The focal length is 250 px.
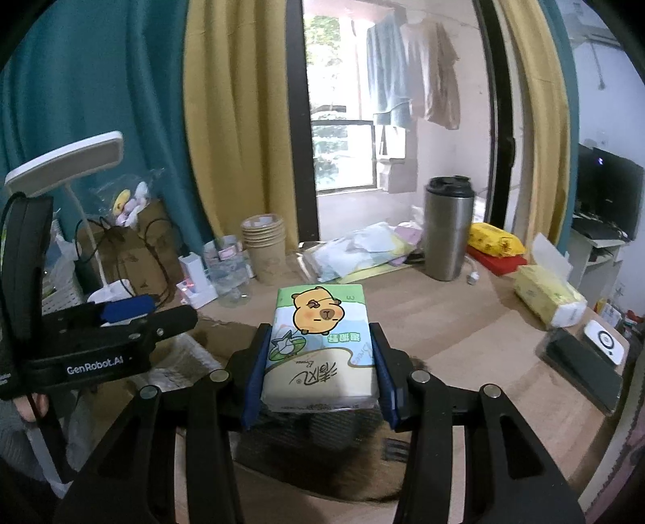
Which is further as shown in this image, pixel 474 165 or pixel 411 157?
pixel 411 157

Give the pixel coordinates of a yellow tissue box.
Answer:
[548, 298]

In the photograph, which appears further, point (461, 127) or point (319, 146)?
point (319, 146)

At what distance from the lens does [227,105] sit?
1.102ft

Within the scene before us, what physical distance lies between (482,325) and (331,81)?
6.570ft

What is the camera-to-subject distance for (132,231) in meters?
0.312

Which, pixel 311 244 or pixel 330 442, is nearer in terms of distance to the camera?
pixel 330 442

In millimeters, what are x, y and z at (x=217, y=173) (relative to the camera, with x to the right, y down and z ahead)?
(-188, -169, 416)

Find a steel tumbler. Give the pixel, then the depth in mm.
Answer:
(448,230), 351 mm

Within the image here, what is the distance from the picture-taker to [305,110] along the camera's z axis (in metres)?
0.466

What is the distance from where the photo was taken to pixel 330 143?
6.584ft

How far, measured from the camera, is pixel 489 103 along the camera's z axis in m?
0.686

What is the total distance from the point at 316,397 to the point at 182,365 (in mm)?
191

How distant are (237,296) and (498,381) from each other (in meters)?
0.381

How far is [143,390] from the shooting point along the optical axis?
0.201 ft

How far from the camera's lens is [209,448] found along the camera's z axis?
0.046 metres

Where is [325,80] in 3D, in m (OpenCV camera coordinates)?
(0.055, -1.442, 1.577)

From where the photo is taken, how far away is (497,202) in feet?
2.709

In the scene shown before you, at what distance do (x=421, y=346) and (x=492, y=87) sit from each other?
1022 millimetres
